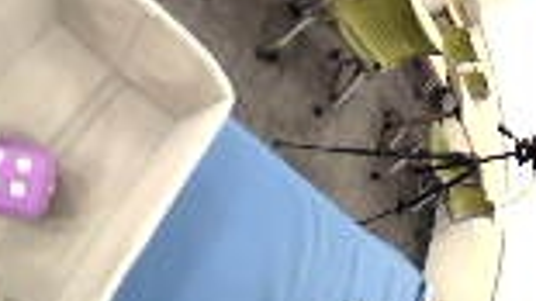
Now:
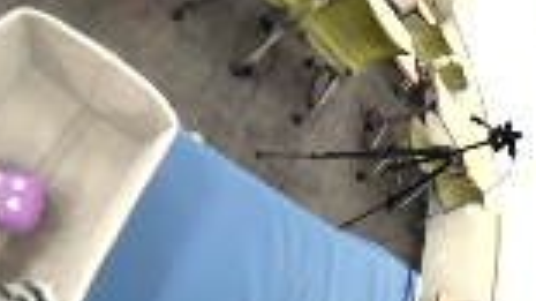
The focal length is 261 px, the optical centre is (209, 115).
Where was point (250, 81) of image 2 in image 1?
[275, 67]
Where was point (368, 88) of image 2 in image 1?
[390, 87]
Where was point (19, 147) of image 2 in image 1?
[30, 117]
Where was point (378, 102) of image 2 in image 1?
[399, 102]
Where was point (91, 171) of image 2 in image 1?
[115, 149]
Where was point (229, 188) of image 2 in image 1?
[263, 177]
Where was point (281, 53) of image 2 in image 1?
[309, 41]
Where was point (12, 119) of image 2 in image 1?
[26, 81]
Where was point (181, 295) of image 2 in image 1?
[202, 292]
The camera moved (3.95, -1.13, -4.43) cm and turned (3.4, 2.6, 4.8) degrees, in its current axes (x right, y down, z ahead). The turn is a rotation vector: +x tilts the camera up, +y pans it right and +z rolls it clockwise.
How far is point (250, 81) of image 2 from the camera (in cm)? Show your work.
Same point in image 1: (275, 67)
Lens distortion: small
With the camera's turn undone = (275, 67) rotated by (-3.4, -2.6, -4.8) degrees = (258, 78)
Shift in x = 258 - 250 = 8 px, too small to triangulate
Depth: about 139.0 cm
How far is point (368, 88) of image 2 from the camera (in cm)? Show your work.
Same point in image 1: (390, 87)
Lens distortion: too large to triangulate
Depth: about 187.6 cm
